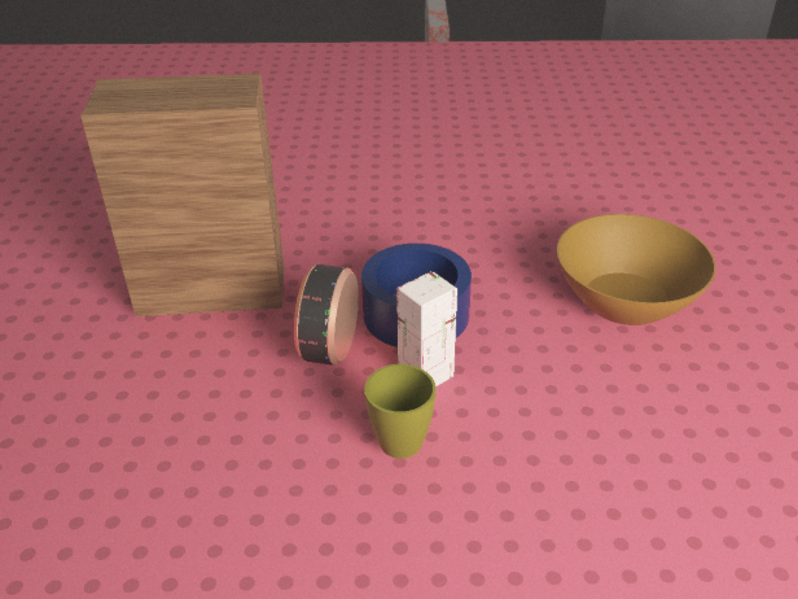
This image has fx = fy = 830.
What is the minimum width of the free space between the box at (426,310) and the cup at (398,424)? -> roughly 1.1 inches
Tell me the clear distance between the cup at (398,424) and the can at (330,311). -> roughly 2.4 inches
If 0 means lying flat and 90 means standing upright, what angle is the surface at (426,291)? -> roughly 0°
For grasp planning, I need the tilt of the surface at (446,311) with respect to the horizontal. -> roughly 90°
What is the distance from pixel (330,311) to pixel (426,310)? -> roughly 3.3 inches
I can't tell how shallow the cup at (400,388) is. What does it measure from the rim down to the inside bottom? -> roughly 2.2 inches
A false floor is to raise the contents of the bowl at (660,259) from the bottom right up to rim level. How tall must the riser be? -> roughly 2.0 inches
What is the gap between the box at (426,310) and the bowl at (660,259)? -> roughly 5.2 inches
